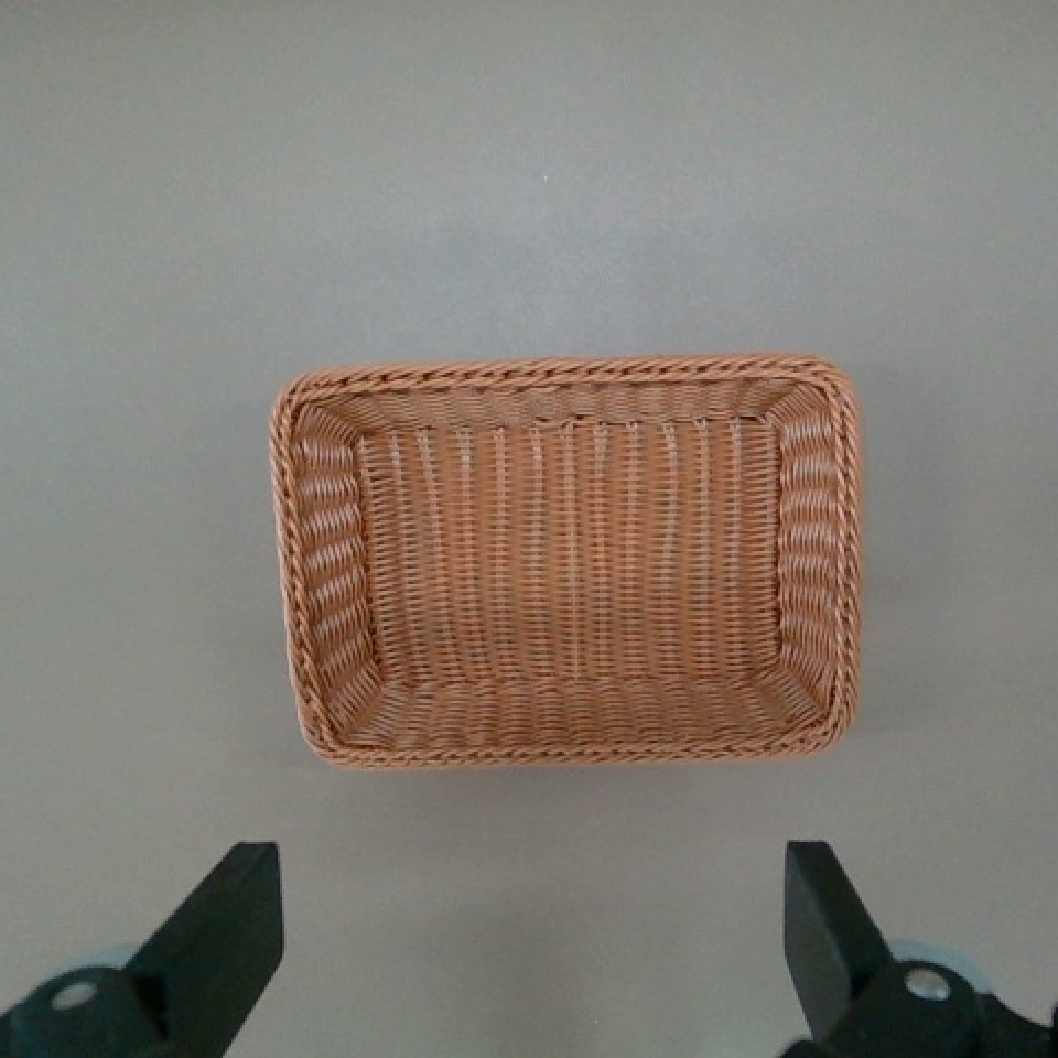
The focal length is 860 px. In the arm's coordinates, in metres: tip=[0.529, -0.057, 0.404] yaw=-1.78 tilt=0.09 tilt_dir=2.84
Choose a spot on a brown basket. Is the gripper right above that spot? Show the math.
Brown basket: at (554, 560)
Spot straight below the gripper: (578, 522)
Gap right in the picture ≈ -0.016 m
Gap up in the picture ≈ -0.025 m
Picture right, in the arm's axes = (cos(yaw), sin(yaw)) = (cos(-1.78), sin(-1.78)) = (-0.208, -0.978)
Picture up, in the arm's axes = (-sin(yaw), cos(yaw)) = (0.978, -0.208)
Move = gap right × picture right + gap up × picture up = -0.016 × (-0.208, -0.978) + (-0.025) × (0.978, -0.208) = (-0.021, 0.021) m
Goal = tip + move = (0.529, -0.057) + (-0.021, 0.021) = (0.508, -0.036) m
Length of the move = √((-0.021)² + 0.021²) = 0.030 m
Lined up (within 0.02 m)? 0.030 ≥ 0.02, so no
